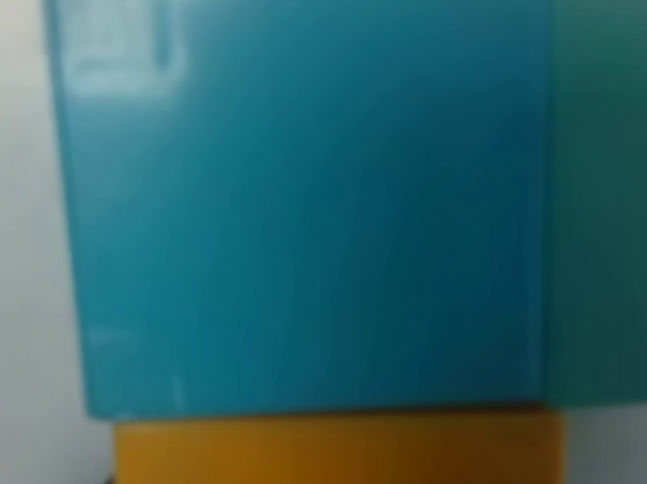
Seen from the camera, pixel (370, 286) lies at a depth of 8.5 cm.
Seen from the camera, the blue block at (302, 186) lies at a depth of 8.3 cm.
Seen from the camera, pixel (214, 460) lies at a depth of 8.8 cm.
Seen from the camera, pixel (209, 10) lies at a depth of 7.8 cm.
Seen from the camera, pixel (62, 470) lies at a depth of 12.5 cm.
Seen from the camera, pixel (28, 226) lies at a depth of 11.9 cm.
